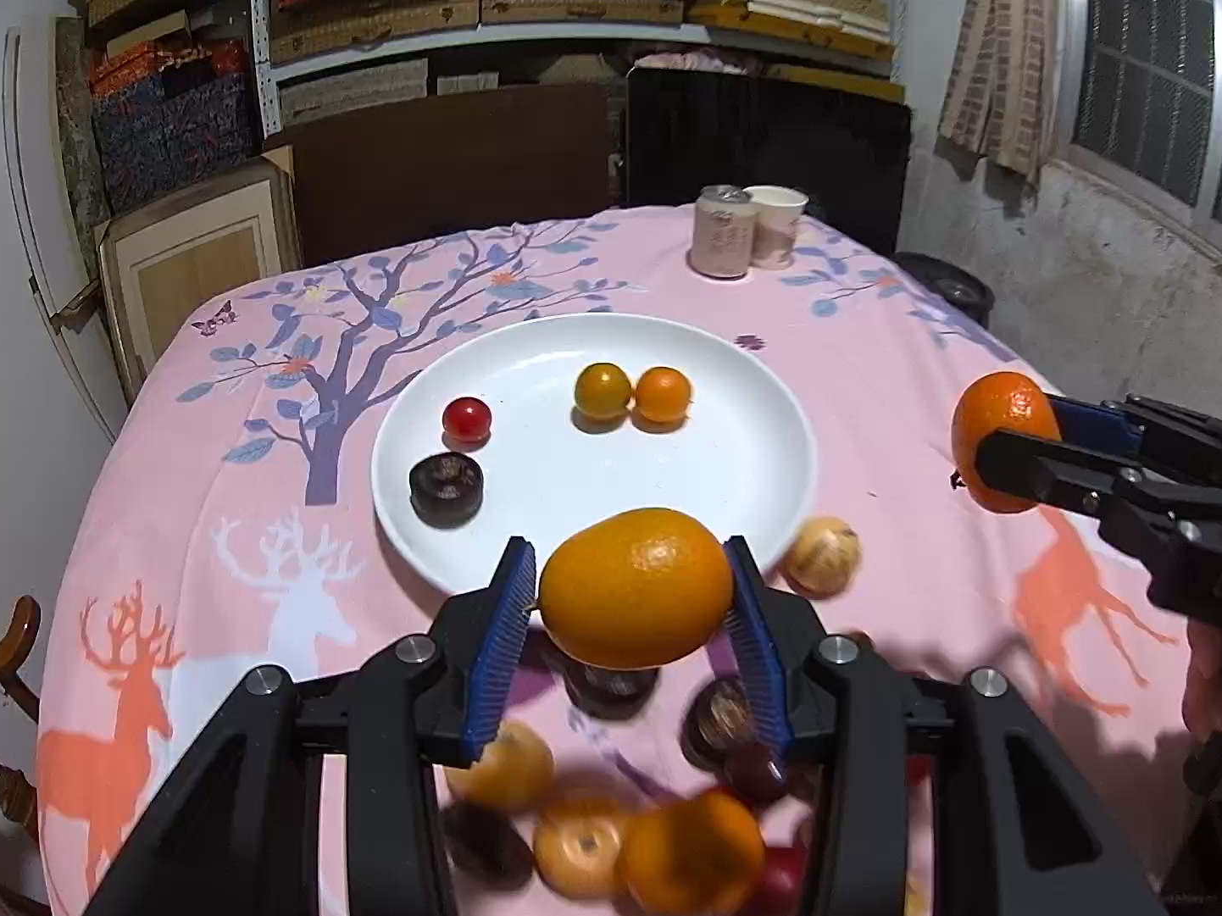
To back away from the striped pale fruit @ (821, 557), should the gripper move toward the left or right side of the image?
(A) right
(B) left
-> (B) left
Copying the photo's arrangement of the dark fruit @ (447, 490) and the striped pale fruit @ (821, 557) onto a shelf, which side would the striped pale fruit @ (821, 557) occupy, left or right?
(A) right
(B) left
-> (A) right
If one person said the dark fruit @ (447, 490) is left of the smooth yellow-orange citrus @ (637, 587) and another said the smooth yellow-orange citrus @ (637, 587) is left of the dark fruit @ (447, 490), which claim would be wrong, the first claim or the second claim?
(A) the second claim
(B) the first claim
-> (A) the second claim
